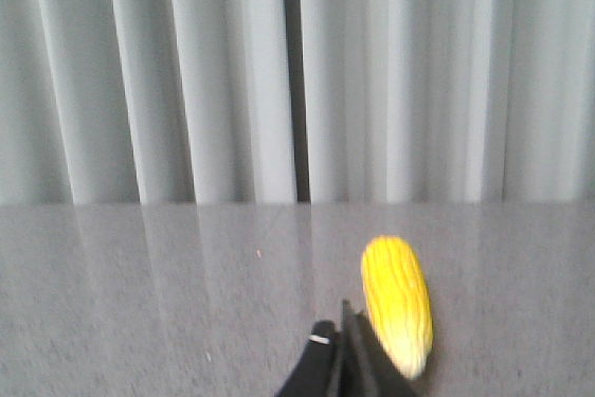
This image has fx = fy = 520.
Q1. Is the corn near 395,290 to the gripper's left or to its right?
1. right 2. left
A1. 1. right

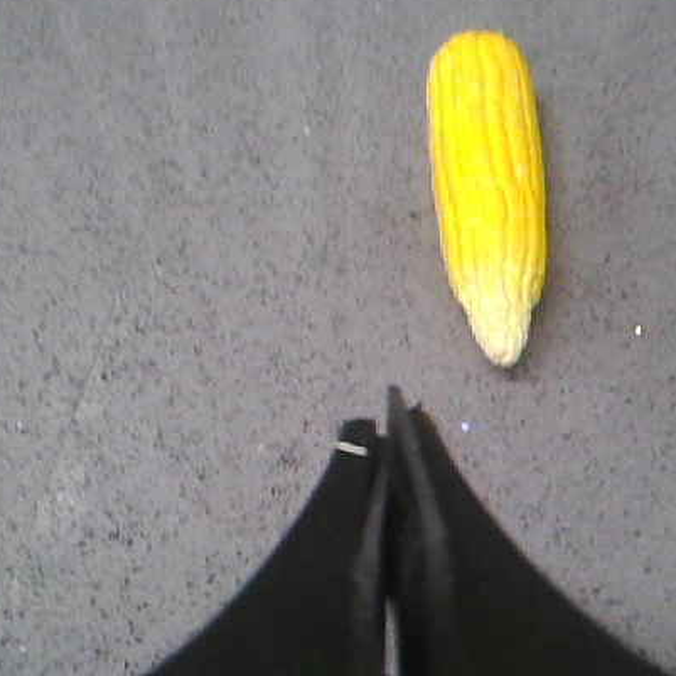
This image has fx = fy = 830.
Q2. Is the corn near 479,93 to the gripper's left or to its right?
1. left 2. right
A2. 2. right

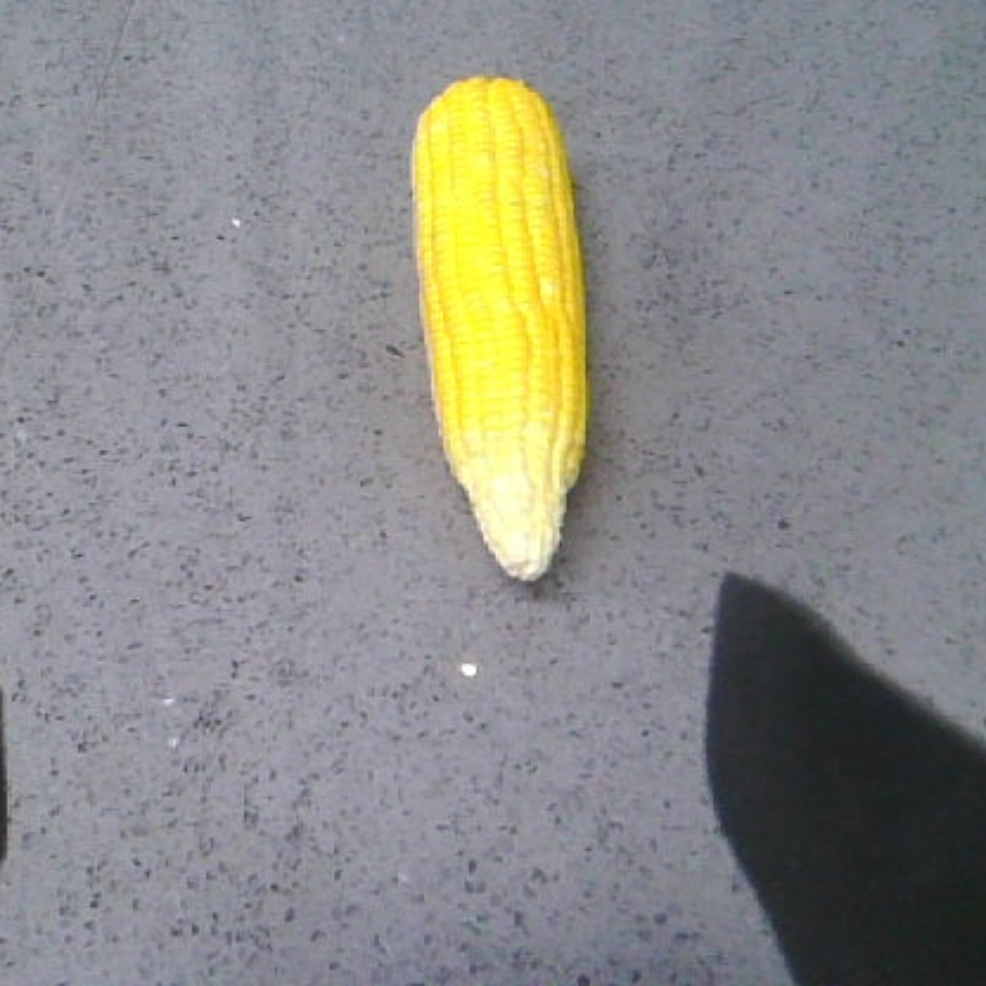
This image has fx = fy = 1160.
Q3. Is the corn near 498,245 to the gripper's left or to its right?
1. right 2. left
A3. 1. right

